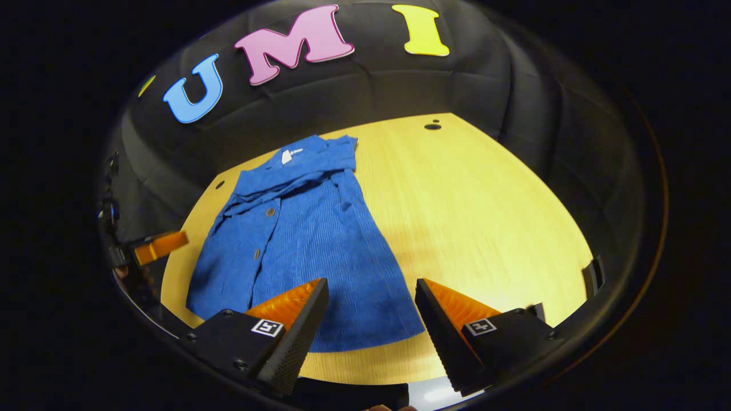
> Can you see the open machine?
no
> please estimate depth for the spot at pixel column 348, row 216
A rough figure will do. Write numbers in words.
twenty-nine centimetres
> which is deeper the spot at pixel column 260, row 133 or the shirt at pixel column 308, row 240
the spot at pixel column 260, row 133
